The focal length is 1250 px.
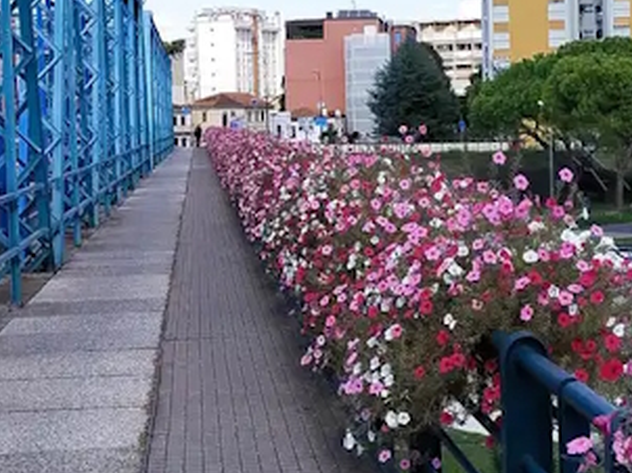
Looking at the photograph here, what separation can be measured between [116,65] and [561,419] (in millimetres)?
23171

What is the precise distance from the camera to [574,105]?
169 ft

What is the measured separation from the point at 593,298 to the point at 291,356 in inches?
178

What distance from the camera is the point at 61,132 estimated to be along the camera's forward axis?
13346mm

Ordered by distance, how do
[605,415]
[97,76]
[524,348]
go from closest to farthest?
[605,415] → [524,348] → [97,76]

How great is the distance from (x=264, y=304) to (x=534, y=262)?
664cm

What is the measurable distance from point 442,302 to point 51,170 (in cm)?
1033

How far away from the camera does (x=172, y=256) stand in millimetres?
14037

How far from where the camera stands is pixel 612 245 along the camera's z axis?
4368mm

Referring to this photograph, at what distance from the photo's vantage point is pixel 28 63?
1097 centimetres

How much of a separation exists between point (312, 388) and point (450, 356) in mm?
3487

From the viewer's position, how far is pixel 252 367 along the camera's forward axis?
7.89 meters

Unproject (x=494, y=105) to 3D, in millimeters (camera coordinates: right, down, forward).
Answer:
(9107, -6659, 63354)

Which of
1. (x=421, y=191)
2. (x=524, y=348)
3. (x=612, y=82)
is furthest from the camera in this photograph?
(x=612, y=82)

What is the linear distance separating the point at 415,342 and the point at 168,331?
213 inches

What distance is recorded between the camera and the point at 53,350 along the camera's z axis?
27.0ft

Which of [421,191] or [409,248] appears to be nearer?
[409,248]

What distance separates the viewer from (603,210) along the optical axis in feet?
197

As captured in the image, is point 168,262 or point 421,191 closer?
point 421,191

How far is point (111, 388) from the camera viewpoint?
707 cm

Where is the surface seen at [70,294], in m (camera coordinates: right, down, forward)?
(-2.16, 0.50, 10.97)

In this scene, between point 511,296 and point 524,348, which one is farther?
point 511,296

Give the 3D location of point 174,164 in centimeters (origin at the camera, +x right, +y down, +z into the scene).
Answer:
(-507, -259, 4468)
